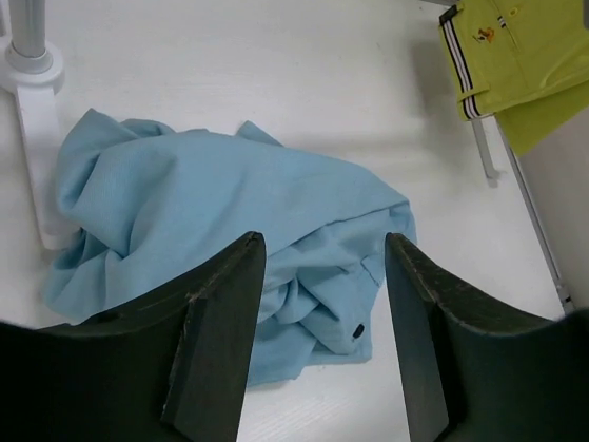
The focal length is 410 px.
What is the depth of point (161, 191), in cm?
33.0
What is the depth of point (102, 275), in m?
0.34
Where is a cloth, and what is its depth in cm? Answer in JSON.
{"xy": [160, 198], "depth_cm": 32.7}
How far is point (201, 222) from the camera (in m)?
0.34
